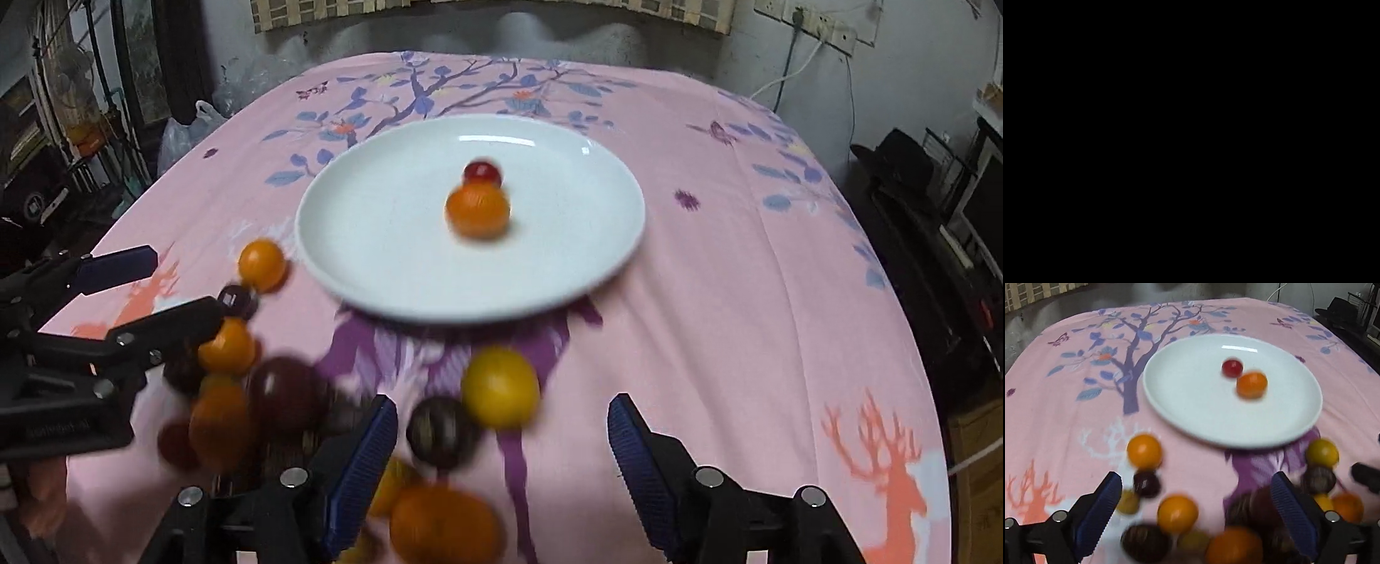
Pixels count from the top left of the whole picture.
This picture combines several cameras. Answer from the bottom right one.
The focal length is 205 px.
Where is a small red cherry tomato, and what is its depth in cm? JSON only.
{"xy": [1232, 367], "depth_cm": 29.6}
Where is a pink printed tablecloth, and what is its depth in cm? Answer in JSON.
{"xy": [1031, 417], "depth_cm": 24.6}
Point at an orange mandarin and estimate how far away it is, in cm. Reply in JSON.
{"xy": [1251, 385], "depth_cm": 26.2}
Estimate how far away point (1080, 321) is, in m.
0.495
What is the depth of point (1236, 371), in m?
0.297
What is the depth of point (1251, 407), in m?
0.272
